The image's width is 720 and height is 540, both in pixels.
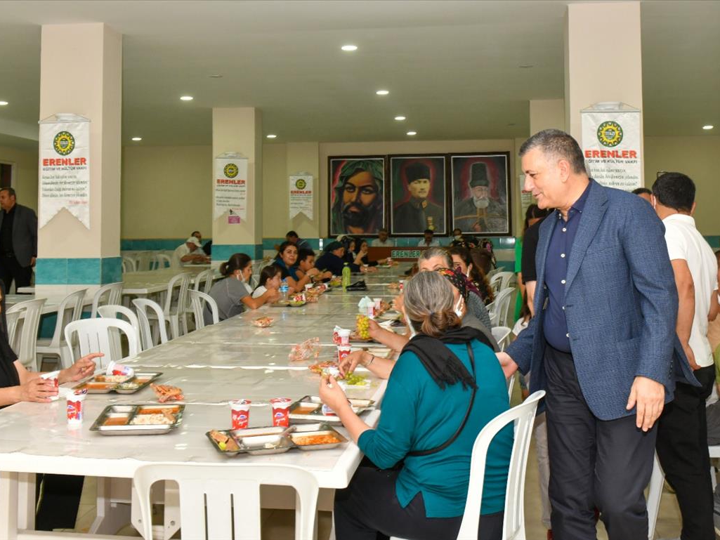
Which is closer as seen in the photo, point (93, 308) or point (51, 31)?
point (93, 308)

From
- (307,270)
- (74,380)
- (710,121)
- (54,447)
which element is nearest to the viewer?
(54,447)

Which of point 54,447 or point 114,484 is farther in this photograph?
point 114,484

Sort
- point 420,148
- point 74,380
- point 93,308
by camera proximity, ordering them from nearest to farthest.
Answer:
1. point 74,380
2. point 93,308
3. point 420,148

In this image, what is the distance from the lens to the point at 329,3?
5.76 m

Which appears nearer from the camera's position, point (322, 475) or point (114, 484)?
point (322, 475)

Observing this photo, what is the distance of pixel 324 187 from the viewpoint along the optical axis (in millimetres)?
14668

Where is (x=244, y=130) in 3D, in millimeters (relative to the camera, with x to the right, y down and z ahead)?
(-1583, -1921, 10243)

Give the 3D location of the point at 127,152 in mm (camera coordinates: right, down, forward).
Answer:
(-4723, -2398, 15158)

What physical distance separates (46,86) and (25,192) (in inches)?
336

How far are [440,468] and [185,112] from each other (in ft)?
31.5

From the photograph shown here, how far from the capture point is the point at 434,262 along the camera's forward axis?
136 inches

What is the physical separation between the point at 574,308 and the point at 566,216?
1.02 ft

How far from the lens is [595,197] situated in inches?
86.6

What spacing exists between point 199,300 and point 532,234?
129 inches

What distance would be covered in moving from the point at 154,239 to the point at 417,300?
1377 cm

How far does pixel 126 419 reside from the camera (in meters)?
2.14

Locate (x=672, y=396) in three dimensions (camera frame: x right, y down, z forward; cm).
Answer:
(92, 37, 218)

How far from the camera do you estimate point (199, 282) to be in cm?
852

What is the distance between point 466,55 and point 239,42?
2.25m

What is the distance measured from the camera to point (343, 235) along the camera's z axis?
536 inches

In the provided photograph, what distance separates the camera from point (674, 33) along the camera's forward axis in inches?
261

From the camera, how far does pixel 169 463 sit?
5.11ft
